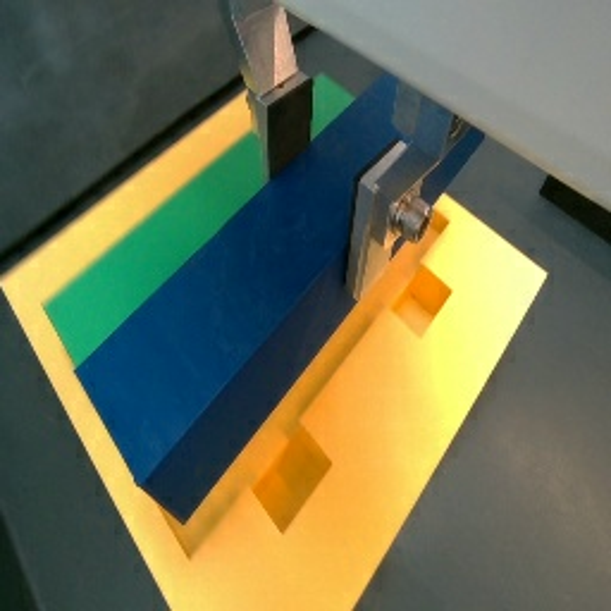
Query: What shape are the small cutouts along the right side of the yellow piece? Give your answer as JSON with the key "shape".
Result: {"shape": "rectangular"}
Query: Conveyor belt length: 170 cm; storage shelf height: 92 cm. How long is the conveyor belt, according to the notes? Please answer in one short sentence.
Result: The conveyor belt is 170 cm long.
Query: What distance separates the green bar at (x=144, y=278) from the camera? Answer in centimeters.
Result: 18.6
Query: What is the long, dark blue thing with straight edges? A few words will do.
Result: A blue rectangular block
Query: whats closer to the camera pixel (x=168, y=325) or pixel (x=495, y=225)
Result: pixel (x=168, y=325)
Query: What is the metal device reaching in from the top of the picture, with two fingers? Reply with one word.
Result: Gripper
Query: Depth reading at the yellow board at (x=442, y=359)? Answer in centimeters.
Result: 19.5
